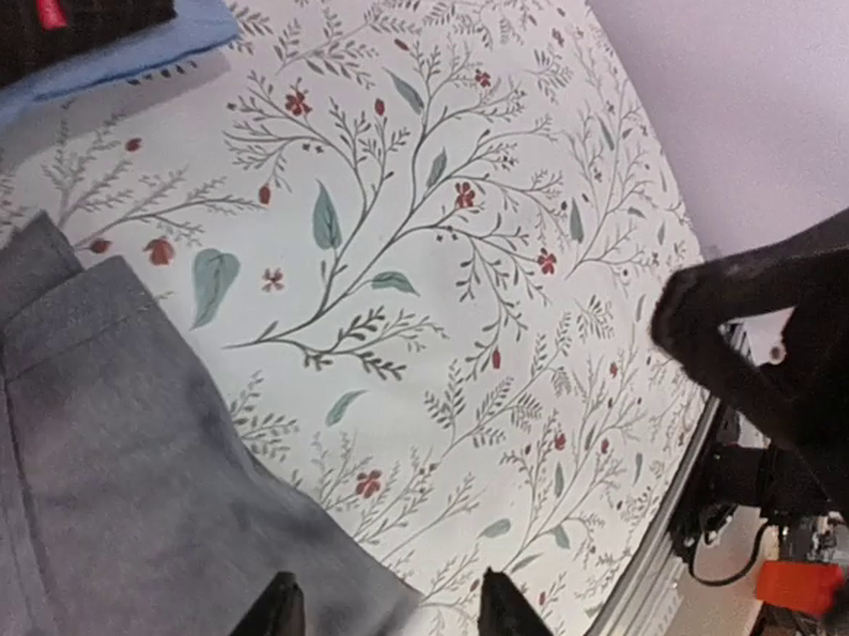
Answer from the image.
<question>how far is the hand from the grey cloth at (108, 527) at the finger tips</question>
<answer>13.1 cm.</answer>
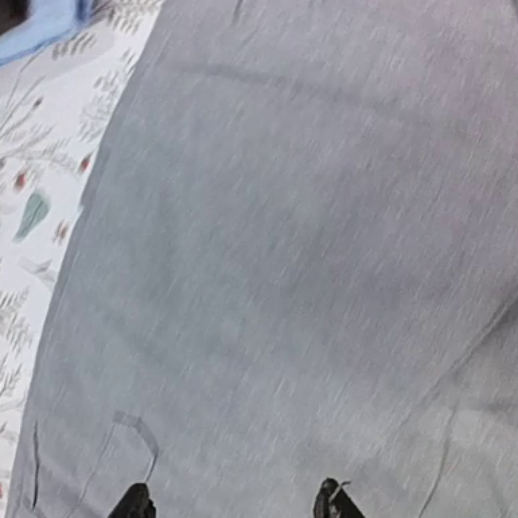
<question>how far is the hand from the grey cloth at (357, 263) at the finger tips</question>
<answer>9.2 cm.</answer>
